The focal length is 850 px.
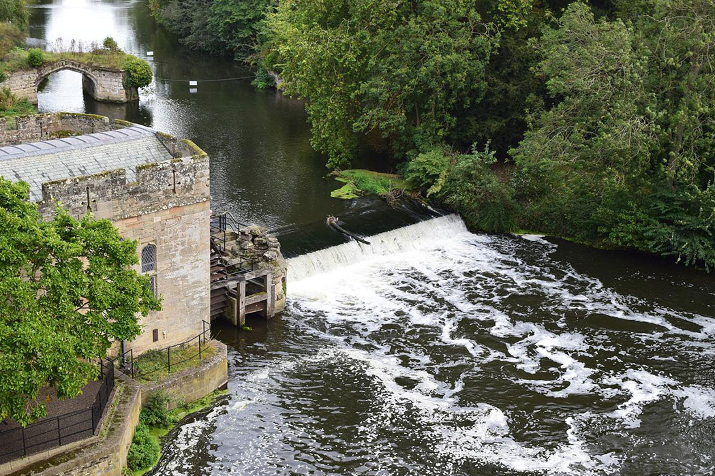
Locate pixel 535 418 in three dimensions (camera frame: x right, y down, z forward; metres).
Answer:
(5.86, 5.95, 28.03)

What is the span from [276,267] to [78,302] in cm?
1290

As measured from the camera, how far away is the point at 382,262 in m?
40.6

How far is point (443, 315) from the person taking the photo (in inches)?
1385

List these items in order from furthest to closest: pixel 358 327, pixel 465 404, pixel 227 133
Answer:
pixel 227 133 > pixel 358 327 > pixel 465 404

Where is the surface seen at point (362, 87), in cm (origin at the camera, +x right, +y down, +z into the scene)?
(27, -848, 4795)

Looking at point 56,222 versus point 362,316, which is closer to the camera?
point 56,222

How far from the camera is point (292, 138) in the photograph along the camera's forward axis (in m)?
59.0

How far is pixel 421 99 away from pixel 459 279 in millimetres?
15308

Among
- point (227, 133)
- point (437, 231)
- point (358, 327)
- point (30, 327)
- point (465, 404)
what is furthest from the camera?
point (227, 133)

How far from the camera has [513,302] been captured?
1450 inches

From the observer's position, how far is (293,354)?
31449 millimetres

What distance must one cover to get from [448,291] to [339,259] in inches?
211

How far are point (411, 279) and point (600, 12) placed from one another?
24798 mm

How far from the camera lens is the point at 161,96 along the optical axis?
69.3m

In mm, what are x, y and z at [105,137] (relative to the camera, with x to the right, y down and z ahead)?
(-8348, -3348, 28266)

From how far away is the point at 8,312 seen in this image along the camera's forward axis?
772 inches

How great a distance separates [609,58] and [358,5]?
14957 mm

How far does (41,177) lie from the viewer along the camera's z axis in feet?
83.3

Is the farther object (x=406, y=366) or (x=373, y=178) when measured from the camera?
(x=373, y=178)

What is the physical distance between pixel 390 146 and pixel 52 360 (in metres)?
37.1

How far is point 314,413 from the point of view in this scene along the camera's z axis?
90.7ft

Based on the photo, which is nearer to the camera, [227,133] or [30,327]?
[30,327]
